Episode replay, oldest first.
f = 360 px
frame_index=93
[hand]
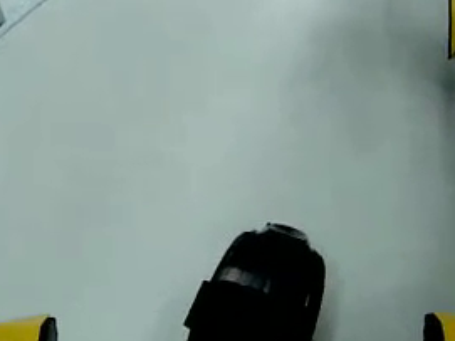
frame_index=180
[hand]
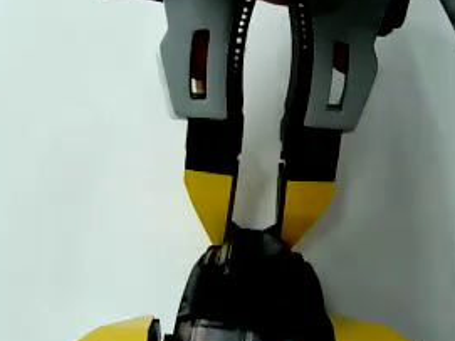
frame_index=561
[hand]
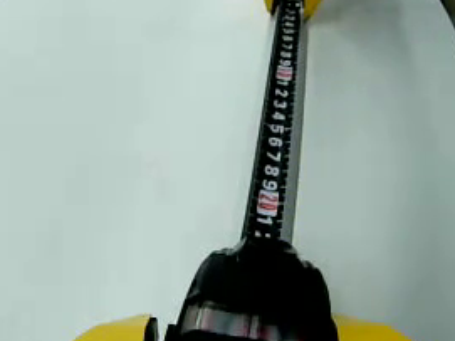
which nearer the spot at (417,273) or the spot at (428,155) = spot at (417,273)
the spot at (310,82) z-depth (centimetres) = 24.7
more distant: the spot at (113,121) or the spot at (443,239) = spot at (113,121)
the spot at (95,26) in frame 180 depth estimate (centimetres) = 26.2
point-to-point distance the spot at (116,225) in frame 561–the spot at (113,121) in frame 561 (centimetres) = 7.8
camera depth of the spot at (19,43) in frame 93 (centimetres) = 36.0
